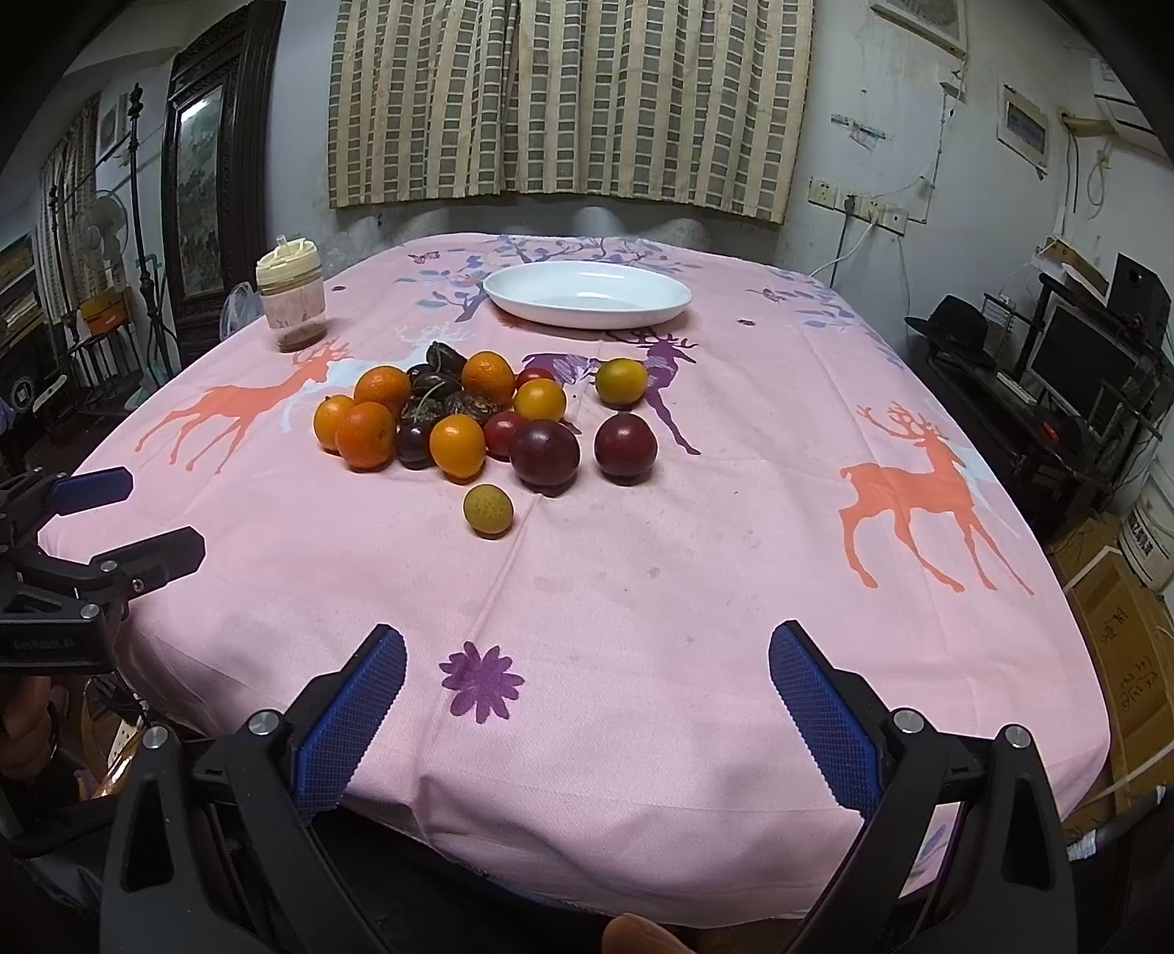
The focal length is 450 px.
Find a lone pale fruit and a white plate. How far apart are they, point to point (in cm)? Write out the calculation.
Lone pale fruit: at (488, 508), depth ≈ 23.1 cm
White plate: at (587, 295), depth ≈ 56.0 cm
Difference in the image plane ≈ 28.2 cm
Depth difference = 56.0 - 23.1 = 32.9 cm
Straight-line distance = √(difference in the image plane² + depth difference²) = √(28.2² + 32.9²) = 43.3 cm
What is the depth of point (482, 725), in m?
0.15
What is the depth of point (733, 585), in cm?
21.8
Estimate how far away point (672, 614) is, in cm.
20.0
